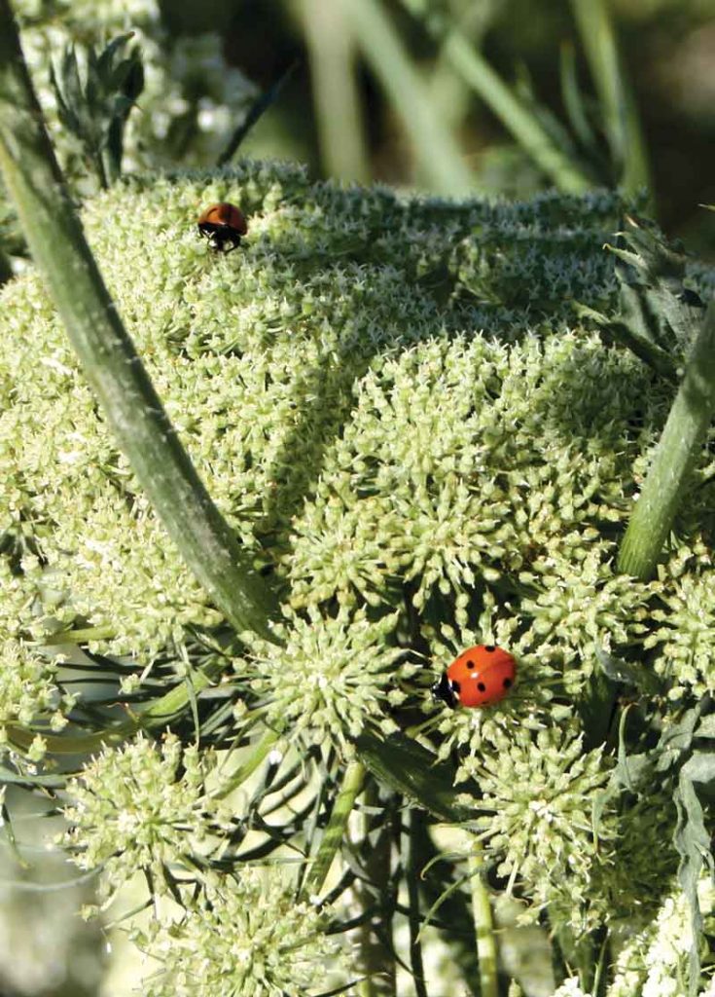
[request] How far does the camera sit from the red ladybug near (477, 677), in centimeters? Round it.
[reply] 17 centimeters or so.
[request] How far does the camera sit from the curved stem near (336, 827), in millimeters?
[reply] Approximately 186 millimeters.
